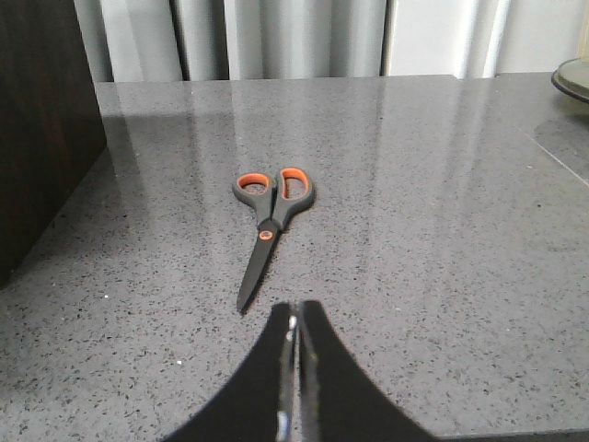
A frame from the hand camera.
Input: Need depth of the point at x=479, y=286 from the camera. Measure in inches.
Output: 12.8in
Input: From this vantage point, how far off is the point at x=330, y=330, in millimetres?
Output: 96mm
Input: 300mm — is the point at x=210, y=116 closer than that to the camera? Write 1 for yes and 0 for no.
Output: 0
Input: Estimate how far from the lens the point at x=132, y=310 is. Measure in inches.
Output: 12.1in
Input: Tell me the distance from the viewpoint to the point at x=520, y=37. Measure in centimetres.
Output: 77.2cm
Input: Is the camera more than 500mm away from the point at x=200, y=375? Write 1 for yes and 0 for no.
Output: 0
